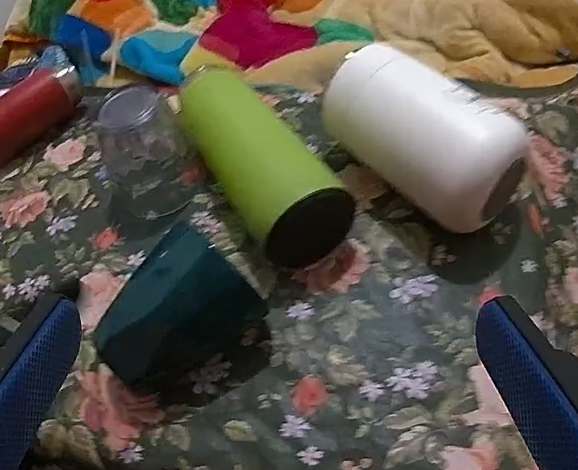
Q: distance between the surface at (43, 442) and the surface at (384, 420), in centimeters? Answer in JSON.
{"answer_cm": 21.3}
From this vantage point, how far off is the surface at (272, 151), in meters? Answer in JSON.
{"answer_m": 0.295}
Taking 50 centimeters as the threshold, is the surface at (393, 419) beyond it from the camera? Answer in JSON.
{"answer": false}
